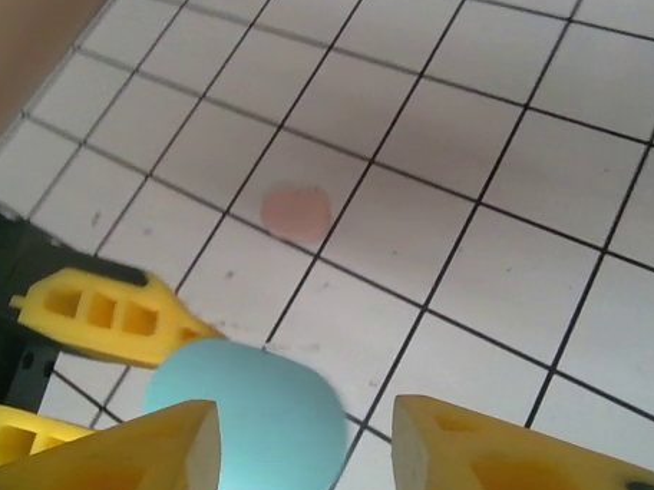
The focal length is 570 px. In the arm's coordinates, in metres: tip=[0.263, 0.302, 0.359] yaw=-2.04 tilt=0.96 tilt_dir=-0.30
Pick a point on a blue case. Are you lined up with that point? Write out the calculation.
Blue case: pixel (250, 420)
Spot straight below the gripper: (429, 487)
Gap right in the image ≈ -0.030 m
Gap up in the image ≈ 0.010 m
Image right, in the arm's axes = (cos(yaw), sin(yaw)) = (cos(-2.04), sin(-2.04)) = (-0.452, -0.892)
Image up, in the arm's axes = (-sin(yaw), cos(yaw)) = (0.892, -0.452)
Move = gap right × image right + gap up × image up = -0.030 × (-0.452, -0.892) + 0.010 × (0.892, -0.452) = (0.022, 0.022) m
Target = tip + move = (0.263, 0.302) + (0.022, 0.022) = (0.285, 0.324) m
Distance to move = √(0.022² + 0.022²) = 0.031 m
Lined up (within 0.02 m)? 0.031 ≥ 0.02, so no
